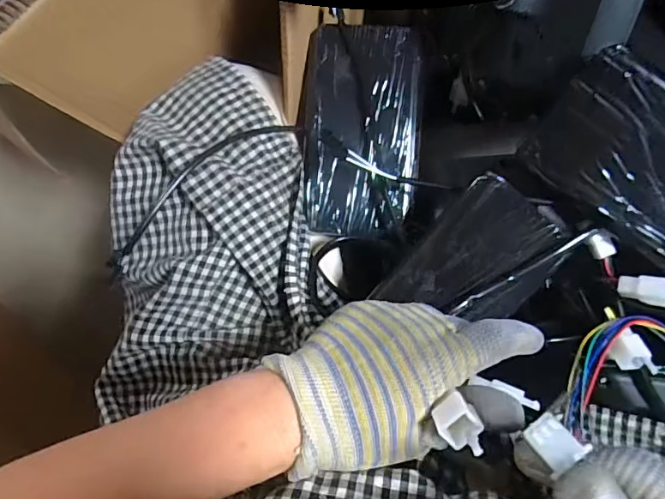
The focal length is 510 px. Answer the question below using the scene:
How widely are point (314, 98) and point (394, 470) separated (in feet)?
0.88

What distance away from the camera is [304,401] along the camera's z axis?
0.24 metres

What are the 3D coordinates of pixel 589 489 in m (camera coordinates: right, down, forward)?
(0.093, 0.087, 0.185)

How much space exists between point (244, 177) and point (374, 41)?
0.470ft

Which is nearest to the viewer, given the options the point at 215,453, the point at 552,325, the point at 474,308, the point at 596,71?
the point at 215,453

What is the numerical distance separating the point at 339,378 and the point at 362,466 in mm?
44

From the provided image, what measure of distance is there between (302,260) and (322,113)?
116mm

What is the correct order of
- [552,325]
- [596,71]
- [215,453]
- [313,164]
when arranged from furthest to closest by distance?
[552,325]
[313,164]
[596,71]
[215,453]

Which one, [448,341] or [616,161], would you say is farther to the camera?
[616,161]

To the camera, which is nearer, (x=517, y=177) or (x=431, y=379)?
(x=431, y=379)

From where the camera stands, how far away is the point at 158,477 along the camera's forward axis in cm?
23.8

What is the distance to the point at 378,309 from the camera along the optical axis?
28.3 cm

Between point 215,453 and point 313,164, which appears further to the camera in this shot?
point 313,164

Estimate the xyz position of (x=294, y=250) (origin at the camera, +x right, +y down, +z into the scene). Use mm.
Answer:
(-27, 1, 360)

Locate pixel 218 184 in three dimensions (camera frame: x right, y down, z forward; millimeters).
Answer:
(-81, -46, 362)

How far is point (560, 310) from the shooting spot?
44.4 centimetres

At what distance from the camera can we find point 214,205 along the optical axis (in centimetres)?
36.2

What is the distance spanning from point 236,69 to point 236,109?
39mm

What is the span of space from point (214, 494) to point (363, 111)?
0.912ft

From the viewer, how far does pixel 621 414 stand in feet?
1.20

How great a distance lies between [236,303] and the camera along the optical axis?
37.4 centimetres

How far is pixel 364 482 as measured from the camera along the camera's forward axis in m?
0.25

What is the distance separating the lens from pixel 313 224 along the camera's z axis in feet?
1.29
